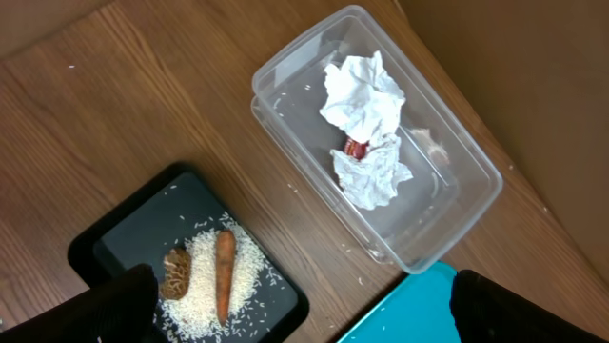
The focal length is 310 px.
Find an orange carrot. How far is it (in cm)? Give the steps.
Location: (226, 243)
Endpoints: (225, 230), (225, 320)
Apparent size = 320 − 230 = 90 px
True size ≈ 12.0 cm
Depth = focal length × true size ÷ apparent size = 310 × 12.0 ÷ 90 = 41.3 cm
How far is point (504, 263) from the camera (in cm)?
50.9
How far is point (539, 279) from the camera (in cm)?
51.6
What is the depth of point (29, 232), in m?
0.397
